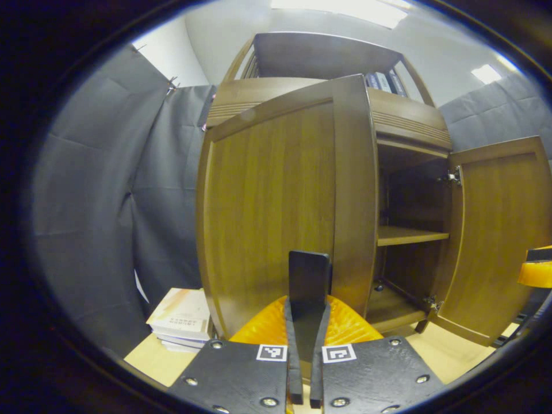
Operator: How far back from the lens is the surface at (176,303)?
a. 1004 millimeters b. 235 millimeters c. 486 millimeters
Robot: c. 486 millimeters
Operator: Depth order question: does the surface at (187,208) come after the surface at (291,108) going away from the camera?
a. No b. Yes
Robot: b. Yes
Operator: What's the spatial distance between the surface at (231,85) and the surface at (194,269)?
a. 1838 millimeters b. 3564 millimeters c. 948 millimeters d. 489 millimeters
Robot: c. 948 millimeters
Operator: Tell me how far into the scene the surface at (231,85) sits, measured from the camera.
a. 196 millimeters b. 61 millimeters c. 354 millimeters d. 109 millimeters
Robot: c. 354 millimeters
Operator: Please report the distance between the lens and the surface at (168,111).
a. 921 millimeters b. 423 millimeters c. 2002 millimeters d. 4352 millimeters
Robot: a. 921 millimeters
